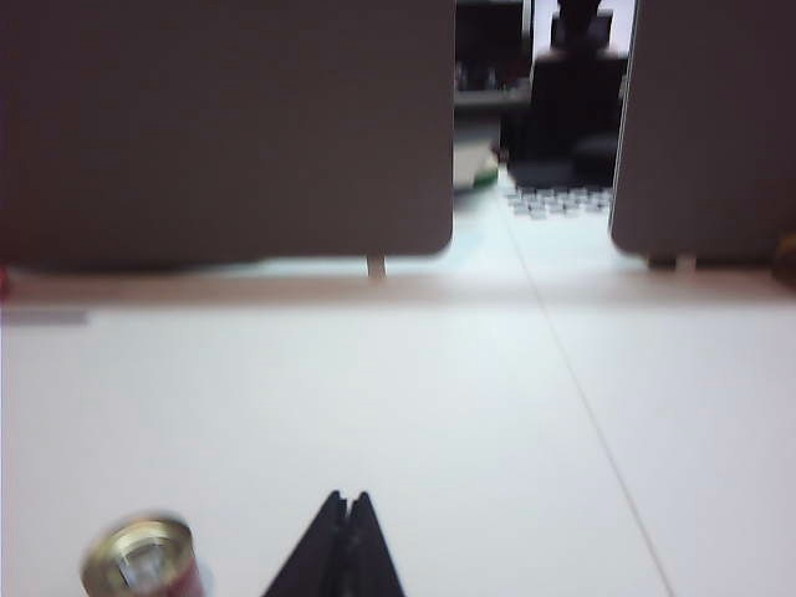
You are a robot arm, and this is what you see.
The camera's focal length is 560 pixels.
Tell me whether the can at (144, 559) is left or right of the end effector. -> Left
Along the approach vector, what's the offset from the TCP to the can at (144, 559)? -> 11.4 centimeters
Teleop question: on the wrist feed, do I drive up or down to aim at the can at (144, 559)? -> Down
